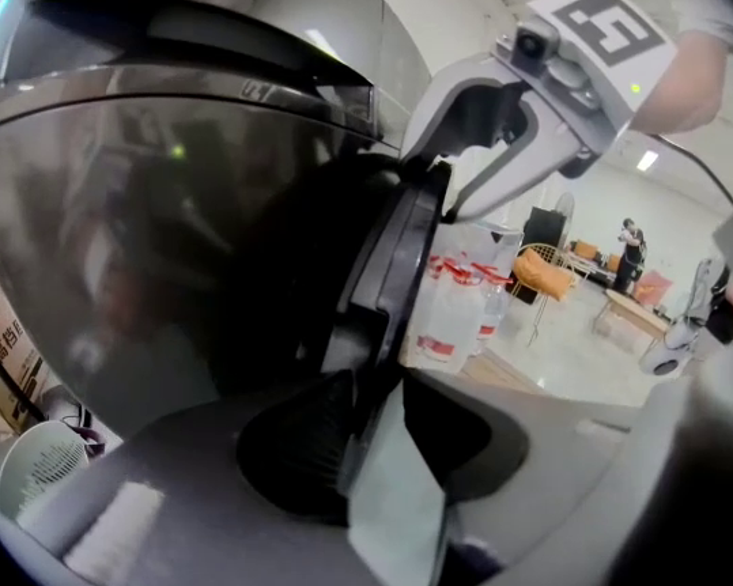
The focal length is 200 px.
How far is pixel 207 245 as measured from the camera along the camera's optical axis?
0.250 ft

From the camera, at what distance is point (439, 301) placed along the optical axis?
2.343 feet

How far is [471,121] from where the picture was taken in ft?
0.383

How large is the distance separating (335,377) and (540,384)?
1.557 m

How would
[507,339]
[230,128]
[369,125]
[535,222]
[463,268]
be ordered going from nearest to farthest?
[230,128]
[369,125]
[463,268]
[507,339]
[535,222]

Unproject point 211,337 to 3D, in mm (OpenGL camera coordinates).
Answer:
(-80, -25, -92)

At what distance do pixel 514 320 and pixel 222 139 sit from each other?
84.52 inches

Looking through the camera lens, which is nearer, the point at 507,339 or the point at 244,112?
the point at 244,112

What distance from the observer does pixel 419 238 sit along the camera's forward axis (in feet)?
0.331

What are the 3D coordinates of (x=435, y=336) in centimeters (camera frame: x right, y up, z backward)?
(25.7, -16.5, -73.8)

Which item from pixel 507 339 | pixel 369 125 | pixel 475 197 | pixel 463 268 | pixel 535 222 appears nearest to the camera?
pixel 475 197

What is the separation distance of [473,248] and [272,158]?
1301mm

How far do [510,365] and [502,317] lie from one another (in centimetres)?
36.7

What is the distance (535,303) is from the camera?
1854 millimetres

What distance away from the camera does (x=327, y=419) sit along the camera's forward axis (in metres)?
0.082

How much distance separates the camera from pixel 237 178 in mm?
75

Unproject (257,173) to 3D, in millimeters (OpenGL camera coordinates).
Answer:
(-52, 56, -81)

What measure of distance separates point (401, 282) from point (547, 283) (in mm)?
1701

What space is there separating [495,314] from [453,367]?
1.372 feet

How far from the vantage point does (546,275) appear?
125.0cm

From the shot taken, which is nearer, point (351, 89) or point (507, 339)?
point (351, 89)

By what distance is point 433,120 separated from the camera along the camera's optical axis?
0.106m

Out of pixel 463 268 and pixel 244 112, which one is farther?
pixel 463 268
